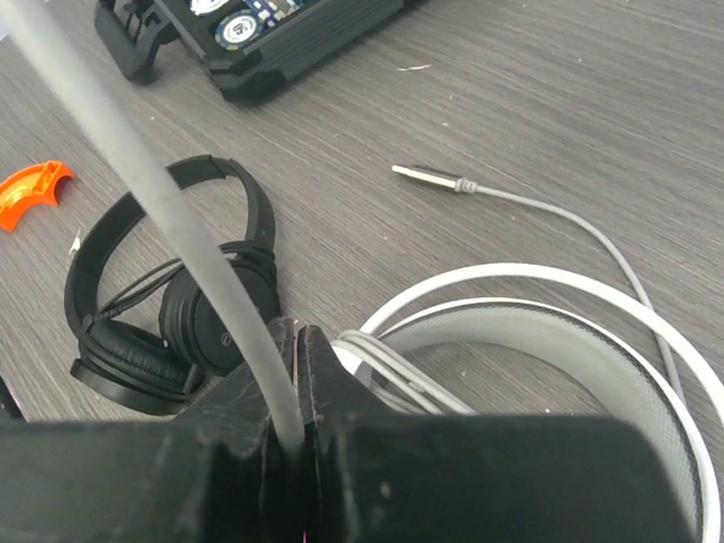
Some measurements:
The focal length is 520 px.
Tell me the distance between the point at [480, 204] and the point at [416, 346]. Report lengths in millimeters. 106 mm
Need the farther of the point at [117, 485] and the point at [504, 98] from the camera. The point at [504, 98]
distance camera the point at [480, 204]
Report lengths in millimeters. 339 mm
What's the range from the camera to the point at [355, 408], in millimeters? 85 mm
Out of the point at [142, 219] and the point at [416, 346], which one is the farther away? The point at [142, 219]
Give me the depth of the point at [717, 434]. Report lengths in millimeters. 263 mm
